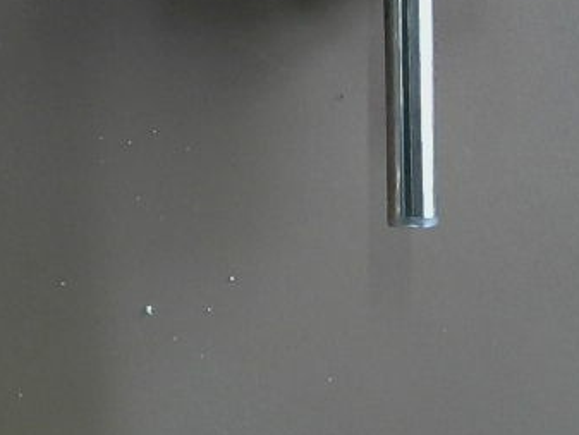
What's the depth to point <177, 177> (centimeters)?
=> Looks like 33.5 centimeters.
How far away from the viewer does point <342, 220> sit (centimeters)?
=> Estimated at 34.4 centimeters.
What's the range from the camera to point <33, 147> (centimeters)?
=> 32.9 centimeters from the camera.
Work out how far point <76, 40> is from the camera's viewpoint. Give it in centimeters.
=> I'd estimate 32.5 centimeters.
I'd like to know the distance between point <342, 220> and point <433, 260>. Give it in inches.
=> Best guess: 1.7 inches.
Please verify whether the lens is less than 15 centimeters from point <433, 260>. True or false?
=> false
